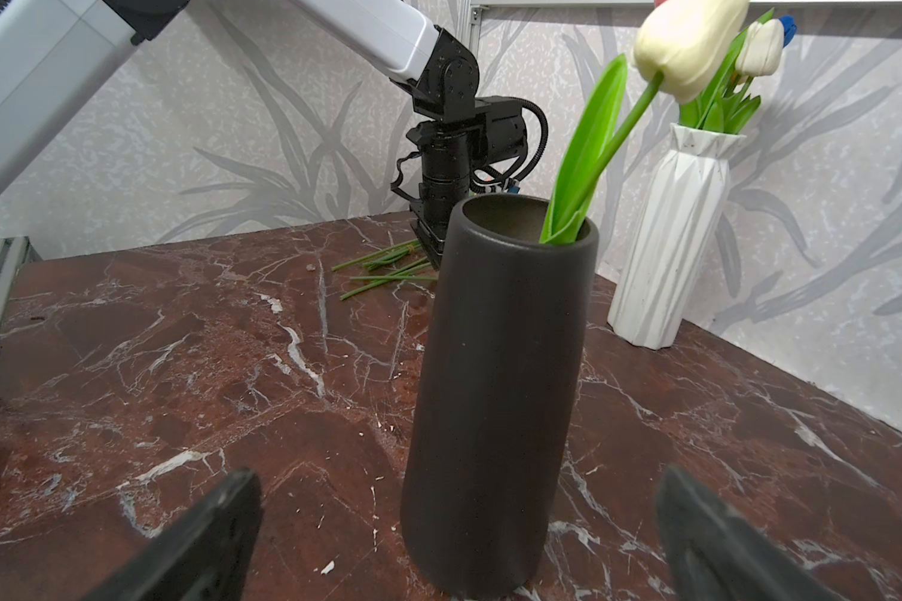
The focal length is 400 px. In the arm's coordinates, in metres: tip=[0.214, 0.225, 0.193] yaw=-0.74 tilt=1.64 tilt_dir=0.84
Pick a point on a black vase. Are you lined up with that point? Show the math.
Black vase: at (497, 391)
Where the gripper would land if lowered straight down: below the image
Error right in the image ~ 0.026 m
Error up in the image ~ 0.082 m
Image right, in the arm's axes = (cos(yaw), sin(yaw)) = (cos(-0.74), sin(-0.74)) = (0.738, -0.674)
Image up, in the arm's axes = (-sin(yaw), cos(yaw)) = (0.674, 0.738)
Move = error right * image right + error up * image up = 0.026 * (0.738, -0.674) + 0.082 * (0.674, 0.738) = (0.074, 0.043) m
Target = tip + move = (0.214, 0.225) + (0.074, 0.043) = (0.288, 0.268) m
Length of the move = sqrt(0.074**2 + 0.043**2) = 0.086 m
Lined up (within 0.02 m)? 0.086 >= 0.02, so no
